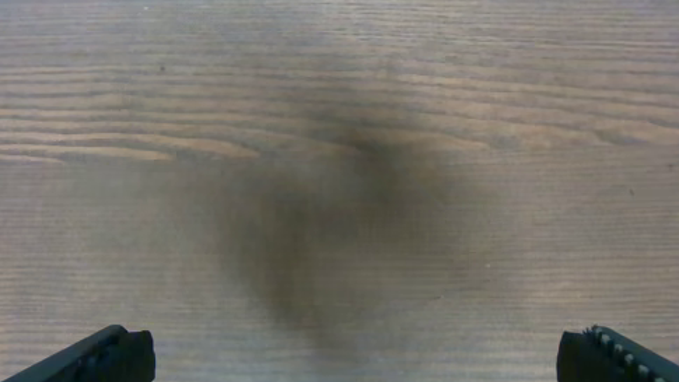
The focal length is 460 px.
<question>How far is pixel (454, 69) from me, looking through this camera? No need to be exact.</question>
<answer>34 cm</answer>
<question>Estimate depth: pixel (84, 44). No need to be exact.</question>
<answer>36 cm</answer>
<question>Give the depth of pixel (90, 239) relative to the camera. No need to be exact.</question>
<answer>30 cm</answer>
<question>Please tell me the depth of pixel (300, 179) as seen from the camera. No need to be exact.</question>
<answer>31 cm</answer>
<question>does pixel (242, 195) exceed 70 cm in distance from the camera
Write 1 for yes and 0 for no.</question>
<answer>0</answer>
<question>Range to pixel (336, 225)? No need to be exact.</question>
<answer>30 cm</answer>
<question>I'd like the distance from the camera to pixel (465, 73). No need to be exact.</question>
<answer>34 cm</answer>
